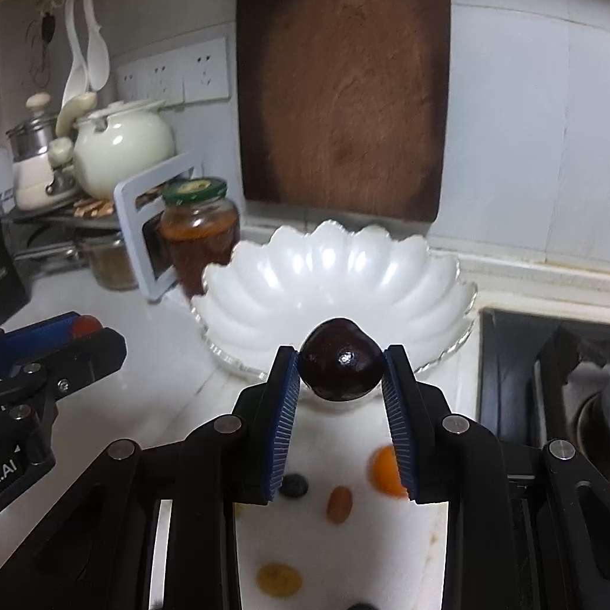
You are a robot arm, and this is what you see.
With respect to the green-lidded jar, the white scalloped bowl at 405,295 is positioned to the right in the frame.
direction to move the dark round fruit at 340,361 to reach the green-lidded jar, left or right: left
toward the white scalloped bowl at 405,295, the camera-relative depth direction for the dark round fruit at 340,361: farther
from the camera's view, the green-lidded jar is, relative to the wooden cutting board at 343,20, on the left.
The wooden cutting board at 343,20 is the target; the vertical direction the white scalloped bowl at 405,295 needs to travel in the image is up.
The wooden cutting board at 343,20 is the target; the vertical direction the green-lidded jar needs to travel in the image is up.
